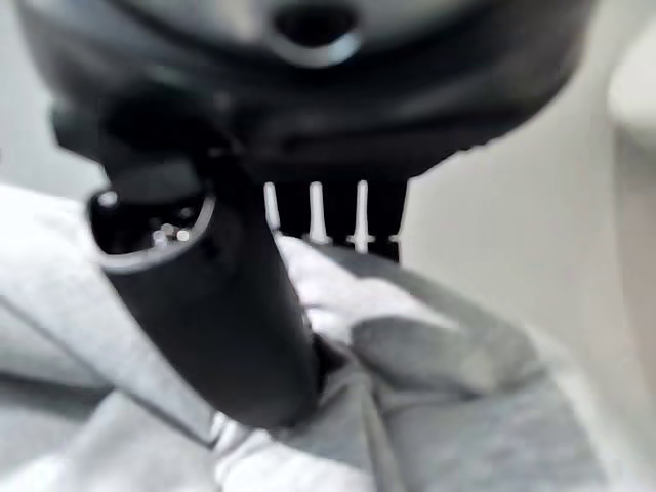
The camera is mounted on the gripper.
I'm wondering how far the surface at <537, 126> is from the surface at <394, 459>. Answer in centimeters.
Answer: roughly 50.3 centimeters
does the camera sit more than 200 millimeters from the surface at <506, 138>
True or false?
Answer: true
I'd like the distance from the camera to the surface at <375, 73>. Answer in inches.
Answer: roughly 1.8 inches
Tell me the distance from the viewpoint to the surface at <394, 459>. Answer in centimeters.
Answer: roughly 9.8 centimeters
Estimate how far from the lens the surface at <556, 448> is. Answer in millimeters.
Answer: roughly 89 millimeters
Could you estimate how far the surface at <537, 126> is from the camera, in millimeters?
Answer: roughly 438 millimeters
